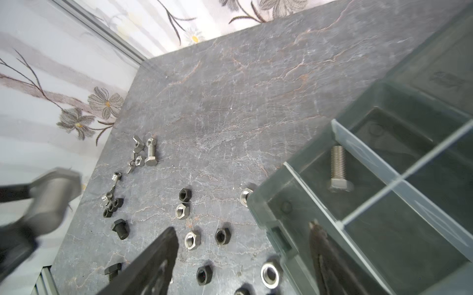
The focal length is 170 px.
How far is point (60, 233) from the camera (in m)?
0.532
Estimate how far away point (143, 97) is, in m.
0.549
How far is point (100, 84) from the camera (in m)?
0.595
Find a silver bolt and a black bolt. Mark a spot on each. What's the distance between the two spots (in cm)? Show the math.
Silver bolt: pixel (339, 183), depth ≈ 17.8 cm
Black bolt: pixel (119, 228), depth ≈ 36.7 cm
Difference in the image plane ≈ 39.9 cm
Depth difference = 36.7 − 17.8 = 18.9 cm
Distance = √(difference in the image plane² + depth difference²) = √(39.9² + 18.9²) = 44.1 cm
